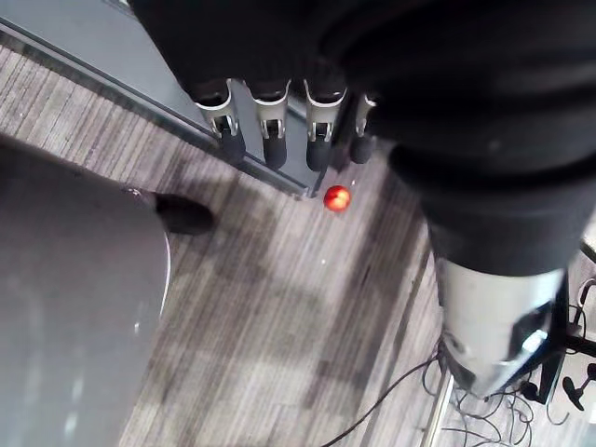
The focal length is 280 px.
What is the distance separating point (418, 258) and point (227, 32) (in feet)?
2.642

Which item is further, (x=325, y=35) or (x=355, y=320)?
(x=355, y=320)

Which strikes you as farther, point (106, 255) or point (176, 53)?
point (106, 255)

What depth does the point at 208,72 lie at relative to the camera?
8.4 cm

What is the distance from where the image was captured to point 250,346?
62.2 cm

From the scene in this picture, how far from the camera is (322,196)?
66.3 cm

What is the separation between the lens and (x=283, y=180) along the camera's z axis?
0.564 metres

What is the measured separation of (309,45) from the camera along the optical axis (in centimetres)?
6.7

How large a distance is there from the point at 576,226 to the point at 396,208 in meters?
0.709

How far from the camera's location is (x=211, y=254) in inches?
22.70

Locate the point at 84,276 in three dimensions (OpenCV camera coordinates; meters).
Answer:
(-0.118, 0.023, 0.149)

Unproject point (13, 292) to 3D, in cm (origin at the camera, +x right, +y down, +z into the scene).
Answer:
(-12.6, 2.6, 11.9)

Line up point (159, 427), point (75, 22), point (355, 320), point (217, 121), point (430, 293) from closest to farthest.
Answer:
point (217, 121)
point (75, 22)
point (159, 427)
point (355, 320)
point (430, 293)

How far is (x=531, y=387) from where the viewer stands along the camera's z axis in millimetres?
965

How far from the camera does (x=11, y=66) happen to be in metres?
0.429

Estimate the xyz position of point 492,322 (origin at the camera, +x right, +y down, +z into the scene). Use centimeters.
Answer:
(6.5, 3.2, 9.9)

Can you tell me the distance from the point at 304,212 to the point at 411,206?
0.319 m

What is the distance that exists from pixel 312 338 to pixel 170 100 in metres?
0.567

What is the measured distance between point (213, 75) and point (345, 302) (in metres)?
0.671

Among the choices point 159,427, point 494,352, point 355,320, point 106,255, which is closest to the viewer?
point 494,352

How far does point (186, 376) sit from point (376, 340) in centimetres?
46.5

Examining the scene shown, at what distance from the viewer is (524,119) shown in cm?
4.9
